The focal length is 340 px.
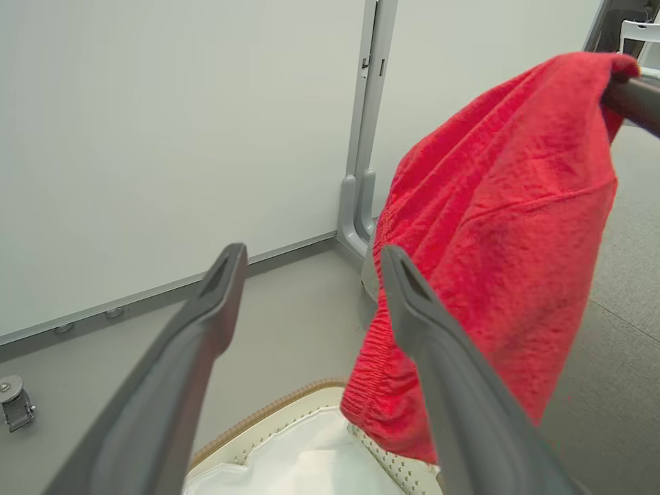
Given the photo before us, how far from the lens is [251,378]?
0.65m

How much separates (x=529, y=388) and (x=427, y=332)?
0.12 m

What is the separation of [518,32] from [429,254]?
111.0 cm

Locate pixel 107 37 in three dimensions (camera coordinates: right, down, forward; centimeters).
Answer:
(-32.4, -30.9, 46.2)

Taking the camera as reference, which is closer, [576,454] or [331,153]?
[576,454]

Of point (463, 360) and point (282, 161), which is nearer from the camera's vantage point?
point (463, 360)

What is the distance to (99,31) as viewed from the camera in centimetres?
45.3

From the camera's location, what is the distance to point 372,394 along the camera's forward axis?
0.19 meters

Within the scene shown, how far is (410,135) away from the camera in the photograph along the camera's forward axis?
0.94 meters

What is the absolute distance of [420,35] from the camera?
0.80 metres

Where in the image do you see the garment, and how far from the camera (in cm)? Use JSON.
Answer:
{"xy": [503, 226], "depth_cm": 16.2}

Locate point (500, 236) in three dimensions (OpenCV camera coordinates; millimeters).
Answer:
(81, -5, 163)

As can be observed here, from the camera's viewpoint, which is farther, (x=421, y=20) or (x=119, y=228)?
(x=421, y=20)

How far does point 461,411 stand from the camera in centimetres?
6.5

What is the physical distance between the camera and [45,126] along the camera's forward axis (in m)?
0.47

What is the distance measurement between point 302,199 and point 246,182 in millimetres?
161

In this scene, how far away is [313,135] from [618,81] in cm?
63.8

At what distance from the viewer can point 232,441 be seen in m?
0.41
